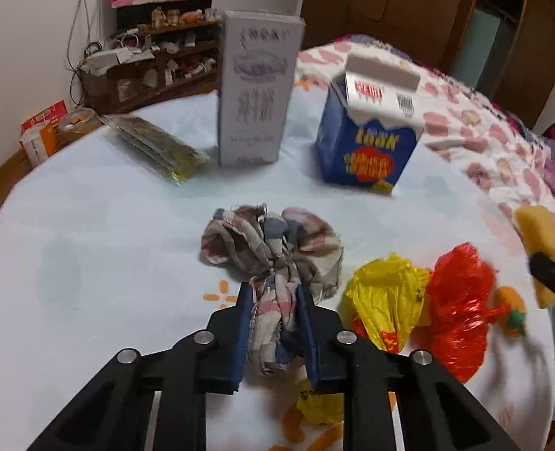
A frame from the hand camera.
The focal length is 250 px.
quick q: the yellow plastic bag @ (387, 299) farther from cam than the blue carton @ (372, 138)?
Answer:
no
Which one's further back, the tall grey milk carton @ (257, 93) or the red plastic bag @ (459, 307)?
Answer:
tall grey milk carton
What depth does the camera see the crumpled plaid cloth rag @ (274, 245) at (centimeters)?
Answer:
13
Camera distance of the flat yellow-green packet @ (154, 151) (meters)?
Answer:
0.18
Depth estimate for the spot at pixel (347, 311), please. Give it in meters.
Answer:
0.14
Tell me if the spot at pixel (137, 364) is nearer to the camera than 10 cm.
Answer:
yes
